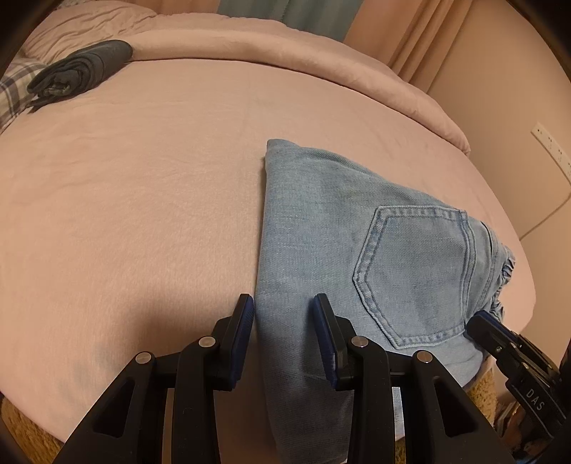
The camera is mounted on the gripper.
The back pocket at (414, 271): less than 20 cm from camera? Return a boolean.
True
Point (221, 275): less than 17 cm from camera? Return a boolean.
True
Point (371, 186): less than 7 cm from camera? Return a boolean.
False
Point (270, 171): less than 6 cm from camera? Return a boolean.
False
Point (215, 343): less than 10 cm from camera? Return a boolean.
True
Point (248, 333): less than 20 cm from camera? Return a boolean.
True
